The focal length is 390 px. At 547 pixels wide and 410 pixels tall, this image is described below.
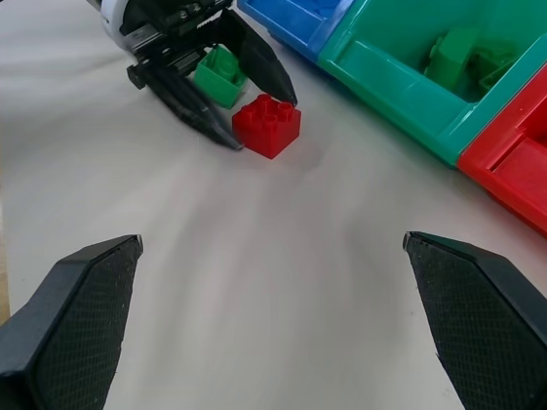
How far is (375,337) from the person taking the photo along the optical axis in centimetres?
17.0

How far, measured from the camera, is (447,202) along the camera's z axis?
0.736 ft

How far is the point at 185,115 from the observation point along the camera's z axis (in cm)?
23.5

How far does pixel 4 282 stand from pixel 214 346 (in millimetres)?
107

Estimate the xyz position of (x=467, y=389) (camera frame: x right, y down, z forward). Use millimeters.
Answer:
(38, 36, 76)

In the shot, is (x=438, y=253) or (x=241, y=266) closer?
(x=438, y=253)

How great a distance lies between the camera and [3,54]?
33.7 cm

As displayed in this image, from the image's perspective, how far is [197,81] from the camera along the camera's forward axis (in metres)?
0.26

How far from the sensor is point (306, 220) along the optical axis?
0.22 meters

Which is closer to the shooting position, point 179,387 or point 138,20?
point 179,387

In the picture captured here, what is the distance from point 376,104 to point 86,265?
0.21 meters

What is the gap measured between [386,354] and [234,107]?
0.628 feet

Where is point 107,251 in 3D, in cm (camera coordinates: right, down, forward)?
(-3.6, 1.0, 8.1)

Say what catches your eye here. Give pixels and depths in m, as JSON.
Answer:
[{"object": "green block", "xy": [216, 74], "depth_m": 0.259}]

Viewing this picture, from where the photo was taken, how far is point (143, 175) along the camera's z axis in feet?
0.79

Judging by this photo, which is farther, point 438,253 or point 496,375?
point 438,253

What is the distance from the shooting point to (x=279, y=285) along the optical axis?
188mm

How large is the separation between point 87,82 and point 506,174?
0.30 m
